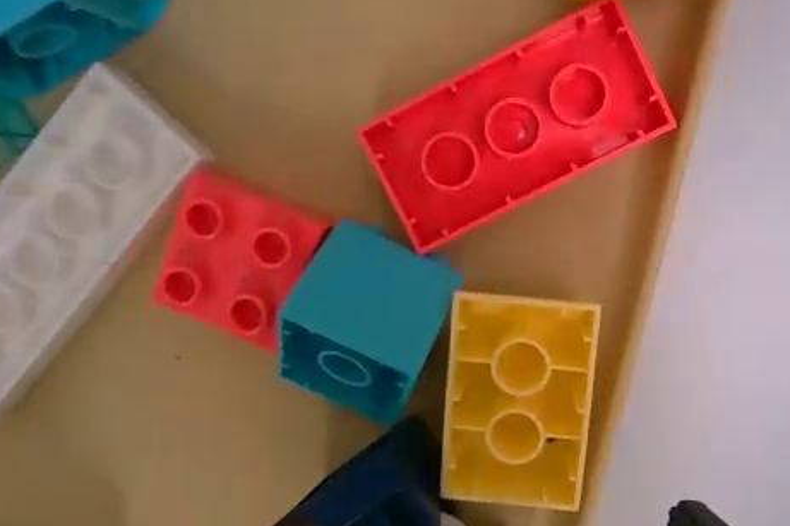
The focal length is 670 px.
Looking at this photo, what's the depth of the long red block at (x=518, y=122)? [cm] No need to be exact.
15
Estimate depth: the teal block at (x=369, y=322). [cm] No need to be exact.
14
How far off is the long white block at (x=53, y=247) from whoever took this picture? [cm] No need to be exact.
16
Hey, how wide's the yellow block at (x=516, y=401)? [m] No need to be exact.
0.03
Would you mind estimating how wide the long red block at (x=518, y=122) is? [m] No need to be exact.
0.03
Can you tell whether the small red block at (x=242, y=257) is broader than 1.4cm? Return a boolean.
true
